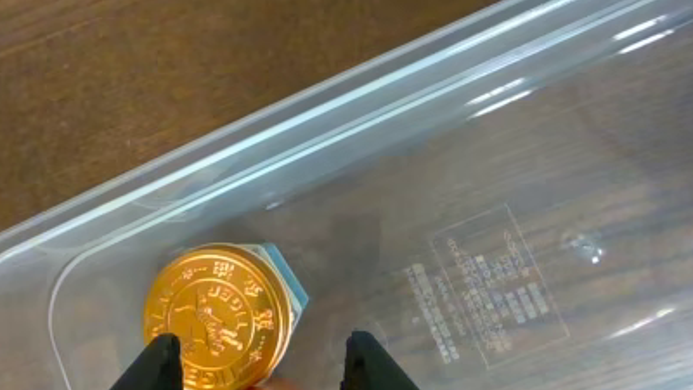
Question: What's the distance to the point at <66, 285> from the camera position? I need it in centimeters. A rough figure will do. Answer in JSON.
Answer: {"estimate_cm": 20}

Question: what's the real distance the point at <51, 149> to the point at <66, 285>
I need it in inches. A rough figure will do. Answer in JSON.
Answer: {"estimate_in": 2}

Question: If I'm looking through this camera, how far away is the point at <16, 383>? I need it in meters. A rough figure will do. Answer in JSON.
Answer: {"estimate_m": 0.20}

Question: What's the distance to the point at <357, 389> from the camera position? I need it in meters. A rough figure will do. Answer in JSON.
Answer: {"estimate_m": 0.08}

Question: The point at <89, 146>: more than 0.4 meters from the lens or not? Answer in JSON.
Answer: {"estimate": false}

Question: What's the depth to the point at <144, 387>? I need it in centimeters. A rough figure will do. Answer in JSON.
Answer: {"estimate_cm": 7}

